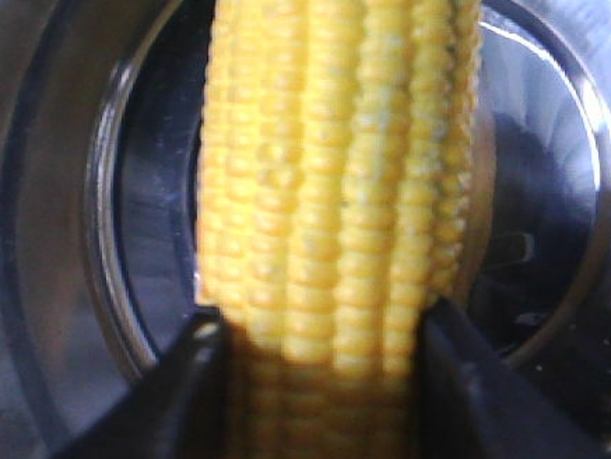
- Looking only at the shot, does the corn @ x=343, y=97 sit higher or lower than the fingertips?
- Higher.
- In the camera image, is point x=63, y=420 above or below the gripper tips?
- Below.
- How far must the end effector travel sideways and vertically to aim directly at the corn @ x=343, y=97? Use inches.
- Right by 0 in and up by 2 in.
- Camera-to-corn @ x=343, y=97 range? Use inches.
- 4 in.
